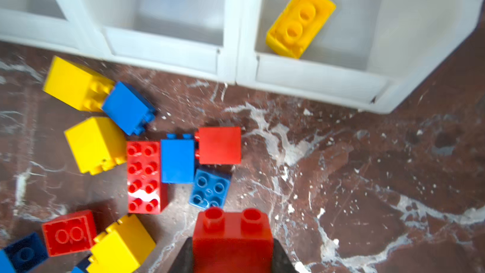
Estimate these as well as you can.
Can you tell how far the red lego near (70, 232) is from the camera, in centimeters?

19.6 cm

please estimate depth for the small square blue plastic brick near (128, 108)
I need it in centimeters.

19.0 cm

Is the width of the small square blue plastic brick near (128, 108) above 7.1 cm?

no

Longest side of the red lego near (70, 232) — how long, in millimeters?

50 mm

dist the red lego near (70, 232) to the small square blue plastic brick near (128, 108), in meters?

0.127 m

